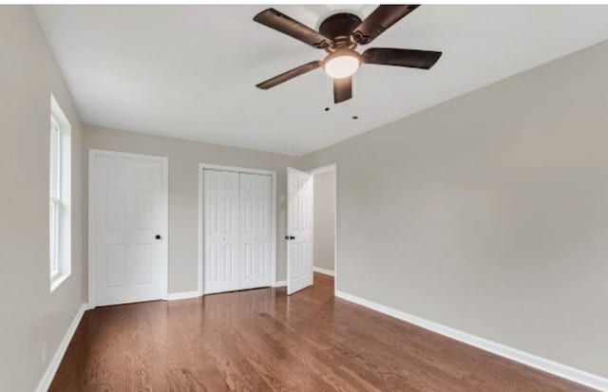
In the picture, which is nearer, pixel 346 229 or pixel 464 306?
pixel 464 306

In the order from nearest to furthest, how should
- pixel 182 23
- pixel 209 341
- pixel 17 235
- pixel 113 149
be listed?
1. pixel 17 235
2. pixel 182 23
3. pixel 209 341
4. pixel 113 149

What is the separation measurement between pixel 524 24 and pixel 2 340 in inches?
139

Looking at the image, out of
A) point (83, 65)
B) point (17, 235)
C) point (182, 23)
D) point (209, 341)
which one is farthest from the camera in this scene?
point (209, 341)

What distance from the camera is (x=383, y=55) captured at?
1925 millimetres

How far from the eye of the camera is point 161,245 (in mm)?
4555

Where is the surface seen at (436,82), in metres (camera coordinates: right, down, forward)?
(1.27, -1.09, 2.88)

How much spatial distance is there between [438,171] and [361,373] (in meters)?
2.26

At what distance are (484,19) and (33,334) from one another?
354 cm

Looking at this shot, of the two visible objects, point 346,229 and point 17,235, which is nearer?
point 17,235

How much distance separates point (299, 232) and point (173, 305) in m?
2.24

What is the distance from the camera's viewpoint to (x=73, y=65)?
253 centimetres

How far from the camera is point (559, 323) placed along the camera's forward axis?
2471mm

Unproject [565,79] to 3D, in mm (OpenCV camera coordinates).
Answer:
(2167, -967, 2490)

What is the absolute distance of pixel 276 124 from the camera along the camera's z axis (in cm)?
407

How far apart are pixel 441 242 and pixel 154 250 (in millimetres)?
3973

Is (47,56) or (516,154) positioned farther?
(516,154)

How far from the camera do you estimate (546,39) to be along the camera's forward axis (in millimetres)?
2229

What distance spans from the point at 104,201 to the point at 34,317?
263 centimetres

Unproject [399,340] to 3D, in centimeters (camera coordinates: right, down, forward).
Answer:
(99, 150, 313)

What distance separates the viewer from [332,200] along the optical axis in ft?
22.7

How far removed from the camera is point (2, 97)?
144cm

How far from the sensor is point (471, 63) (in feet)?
8.36
